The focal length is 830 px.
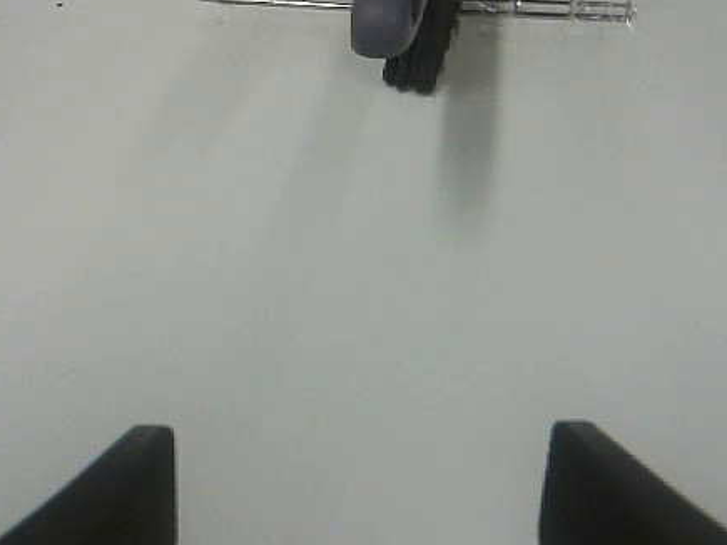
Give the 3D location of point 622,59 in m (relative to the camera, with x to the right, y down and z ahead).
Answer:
(0.161, -0.133, 0.524)

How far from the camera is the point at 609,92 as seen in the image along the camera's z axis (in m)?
0.506

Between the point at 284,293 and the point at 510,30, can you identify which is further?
the point at 510,30

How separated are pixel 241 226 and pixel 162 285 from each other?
0.175ft

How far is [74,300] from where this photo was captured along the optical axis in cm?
42.5

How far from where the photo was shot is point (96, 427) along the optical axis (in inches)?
14.95

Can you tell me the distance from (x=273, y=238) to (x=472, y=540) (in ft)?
0.618

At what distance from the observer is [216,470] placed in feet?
1.193

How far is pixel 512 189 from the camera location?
46.0cm

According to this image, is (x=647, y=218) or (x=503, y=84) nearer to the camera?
(x=647, y=218)

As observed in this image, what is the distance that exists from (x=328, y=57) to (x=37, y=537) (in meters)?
0.483

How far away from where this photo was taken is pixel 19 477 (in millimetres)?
367

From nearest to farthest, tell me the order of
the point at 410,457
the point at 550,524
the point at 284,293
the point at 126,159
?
the point at 550,524 < the point at 410,457 < the point at 284,293 < the point at 126,159

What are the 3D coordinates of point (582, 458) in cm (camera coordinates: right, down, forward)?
(2.9, 2.4, 11.0)

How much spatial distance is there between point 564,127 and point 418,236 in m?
0.119

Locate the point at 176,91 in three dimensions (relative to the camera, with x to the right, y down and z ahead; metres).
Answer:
(-0.118, -0.114, 0.526)

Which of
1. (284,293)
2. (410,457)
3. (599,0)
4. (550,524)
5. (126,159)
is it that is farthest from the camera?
(599,0)

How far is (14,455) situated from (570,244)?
28.5 centimetres

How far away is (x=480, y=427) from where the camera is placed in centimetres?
37.1

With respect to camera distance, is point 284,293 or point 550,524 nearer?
point 550,524

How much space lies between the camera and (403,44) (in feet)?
1.148

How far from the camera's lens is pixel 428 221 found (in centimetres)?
44.8

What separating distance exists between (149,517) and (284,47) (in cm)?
47.9
